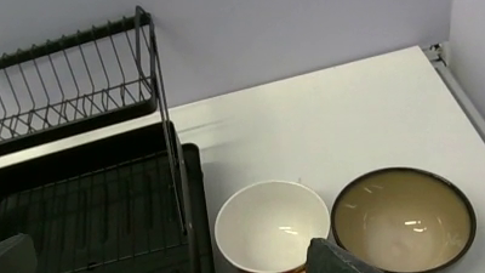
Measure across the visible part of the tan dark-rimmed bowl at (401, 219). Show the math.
True size ≈ 12.0 cm
Edges: (343, 190), (466, 251)
Apparent size = sqrt((466 - 343)^2 + (251 - 190)^2) = 137 px
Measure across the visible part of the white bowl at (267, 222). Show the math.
True size ≈ 11.0 cm
Edges: (240, 269), (300, 184)
Apparent size = sqrt((300 - 240)^2 + (269 - 184)^2) = 104 px
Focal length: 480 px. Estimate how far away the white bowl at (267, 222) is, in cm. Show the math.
Distance from the camera = focal length * true size / apparent size = 480 * 11.0 / 104 = 50.8 cm
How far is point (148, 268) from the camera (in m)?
0.53
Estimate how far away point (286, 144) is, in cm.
62.9
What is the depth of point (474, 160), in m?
0.53
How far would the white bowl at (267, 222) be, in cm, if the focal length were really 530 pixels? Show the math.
Distance from the camera = focal length * true size / apparent size = 530 * 11.0 / 104 = 56.1 cm
